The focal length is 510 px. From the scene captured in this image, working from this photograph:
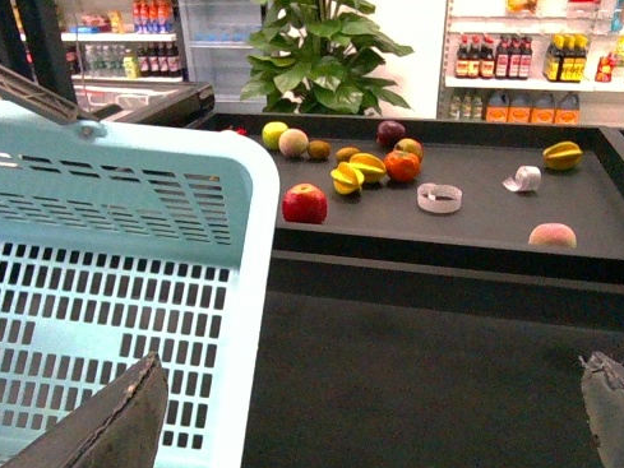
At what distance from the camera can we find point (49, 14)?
0.819 m

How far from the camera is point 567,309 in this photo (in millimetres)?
739

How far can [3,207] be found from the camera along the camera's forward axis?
44.0 cm

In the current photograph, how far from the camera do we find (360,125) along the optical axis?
5.045 feet

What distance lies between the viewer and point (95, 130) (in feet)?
0.950

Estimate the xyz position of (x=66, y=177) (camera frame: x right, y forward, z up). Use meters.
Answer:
(-0.164, 0.343, 0.037)

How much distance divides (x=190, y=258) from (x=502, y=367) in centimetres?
45.4

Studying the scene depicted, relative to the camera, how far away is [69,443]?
0.072 metres

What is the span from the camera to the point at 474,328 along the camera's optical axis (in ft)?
2.473

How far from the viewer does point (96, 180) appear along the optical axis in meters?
0.339

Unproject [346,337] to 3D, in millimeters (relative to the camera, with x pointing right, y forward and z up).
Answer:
(51, 743, -152)

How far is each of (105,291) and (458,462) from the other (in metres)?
0.421

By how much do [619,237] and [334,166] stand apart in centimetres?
67.6

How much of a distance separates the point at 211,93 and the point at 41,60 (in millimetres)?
796

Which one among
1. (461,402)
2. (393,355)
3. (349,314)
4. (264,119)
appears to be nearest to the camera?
(461,402)

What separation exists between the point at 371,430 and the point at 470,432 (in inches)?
4.59

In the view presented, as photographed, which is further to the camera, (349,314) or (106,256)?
(349,314)

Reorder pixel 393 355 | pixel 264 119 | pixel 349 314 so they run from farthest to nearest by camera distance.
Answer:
pixel 264 119
pixel 349 314
pixel 393 355

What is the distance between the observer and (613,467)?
0.087 metres

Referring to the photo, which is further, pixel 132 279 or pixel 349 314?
pixel 349 314

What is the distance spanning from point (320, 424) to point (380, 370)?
11.9 centimetres

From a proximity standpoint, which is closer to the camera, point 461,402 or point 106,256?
point 106,256

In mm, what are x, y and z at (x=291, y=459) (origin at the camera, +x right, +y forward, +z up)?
(-23, 566, -256)
